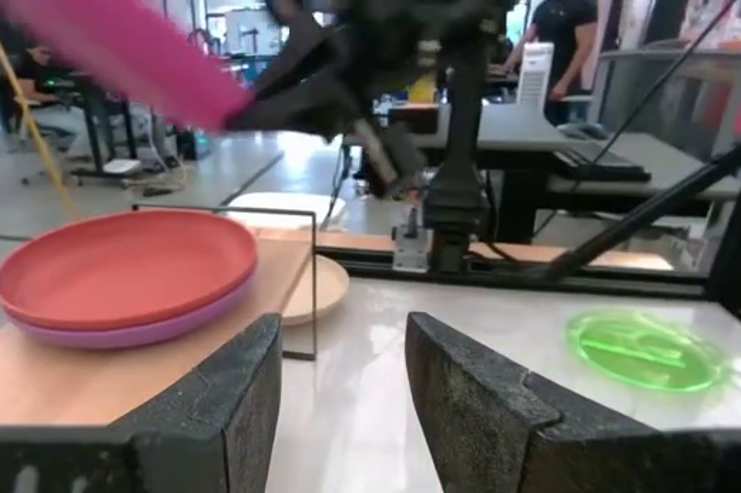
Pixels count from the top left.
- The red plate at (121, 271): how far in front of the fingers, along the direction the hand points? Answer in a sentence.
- That'd be 26.8 cm.
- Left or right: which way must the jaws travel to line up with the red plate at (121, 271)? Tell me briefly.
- Easy: left.
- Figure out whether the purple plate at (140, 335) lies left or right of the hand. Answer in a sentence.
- I'd say left.
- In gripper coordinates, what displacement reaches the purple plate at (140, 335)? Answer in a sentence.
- You'd move 11.6 cm to the left, 9.0 cm down and 16.4 cm forward.
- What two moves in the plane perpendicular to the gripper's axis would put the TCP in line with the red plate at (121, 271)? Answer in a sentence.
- The sideways and vertical offset from the gripper's axis to the red plate at (121, 271) is 16.7 cm to the left and 8.6 cm down.
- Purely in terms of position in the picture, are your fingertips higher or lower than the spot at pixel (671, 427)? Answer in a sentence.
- In the picture, the fingertips appear higher than the spot at pixel (671, 427).
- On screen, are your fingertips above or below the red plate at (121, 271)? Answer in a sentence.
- The fingertips appear below the red plate at (121, 271) in the picture.
